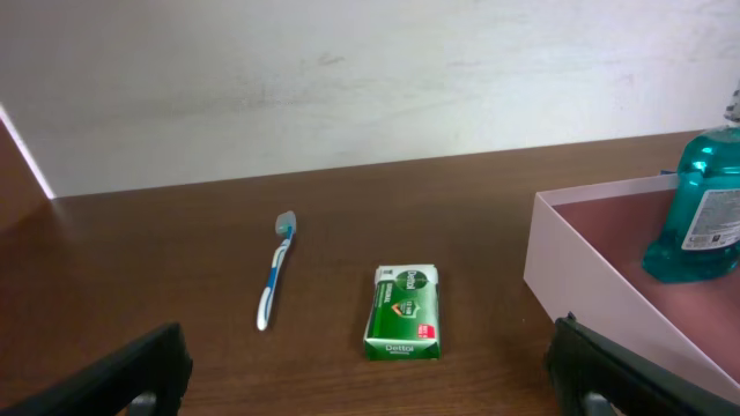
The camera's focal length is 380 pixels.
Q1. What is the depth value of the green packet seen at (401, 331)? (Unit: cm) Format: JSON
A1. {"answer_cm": 28.1}

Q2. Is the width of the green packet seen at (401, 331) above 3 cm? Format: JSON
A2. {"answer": true}

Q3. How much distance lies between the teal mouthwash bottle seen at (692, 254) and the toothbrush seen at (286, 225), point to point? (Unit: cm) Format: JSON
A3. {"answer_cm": 40.0}

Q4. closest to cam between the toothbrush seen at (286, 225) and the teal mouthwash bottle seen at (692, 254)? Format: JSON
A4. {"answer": "teal mouthwash bottle"}

